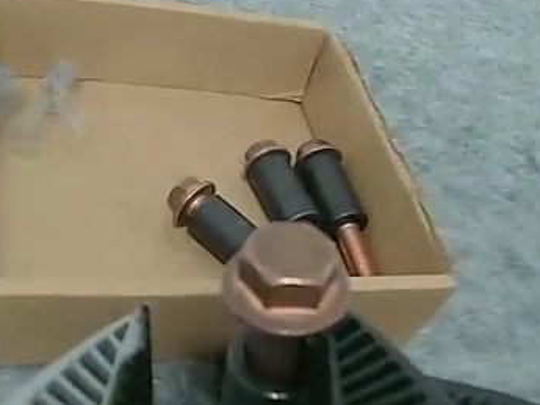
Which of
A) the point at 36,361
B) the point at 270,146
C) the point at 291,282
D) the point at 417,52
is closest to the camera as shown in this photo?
the point at 291,282

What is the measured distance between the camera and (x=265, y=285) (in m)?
0.115

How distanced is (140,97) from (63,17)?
0.048m

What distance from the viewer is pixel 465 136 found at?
0.387 m

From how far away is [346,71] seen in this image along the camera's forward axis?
0.323m

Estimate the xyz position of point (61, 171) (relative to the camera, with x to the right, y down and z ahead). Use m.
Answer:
(-0.085, -0.013, 0.286)

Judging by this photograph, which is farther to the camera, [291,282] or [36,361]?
[36,361]

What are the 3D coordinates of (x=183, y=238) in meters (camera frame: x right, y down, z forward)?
(-0.034, 0.014, 0.277)

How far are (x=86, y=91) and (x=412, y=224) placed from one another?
0.520ft

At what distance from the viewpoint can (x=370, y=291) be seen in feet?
0.734

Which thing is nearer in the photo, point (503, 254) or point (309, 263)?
point (309, 263)

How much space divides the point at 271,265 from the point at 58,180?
0.187 metres

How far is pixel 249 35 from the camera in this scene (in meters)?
0.330

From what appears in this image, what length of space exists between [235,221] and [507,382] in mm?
123

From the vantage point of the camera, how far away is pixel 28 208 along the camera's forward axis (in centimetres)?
26.8

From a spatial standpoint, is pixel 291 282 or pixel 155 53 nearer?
pixel 291 282

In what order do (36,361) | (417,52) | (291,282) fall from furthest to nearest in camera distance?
(417,52) > (36,361) > (291,282)

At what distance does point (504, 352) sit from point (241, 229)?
0.120 m

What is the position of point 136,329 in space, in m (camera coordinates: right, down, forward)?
(-0.024, 0.023, 0.127)

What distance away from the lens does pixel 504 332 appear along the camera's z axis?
0.296 m

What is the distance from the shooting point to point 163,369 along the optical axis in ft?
0.762

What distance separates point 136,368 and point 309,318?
0.101ft

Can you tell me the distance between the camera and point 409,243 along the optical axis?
26.3 centimetres
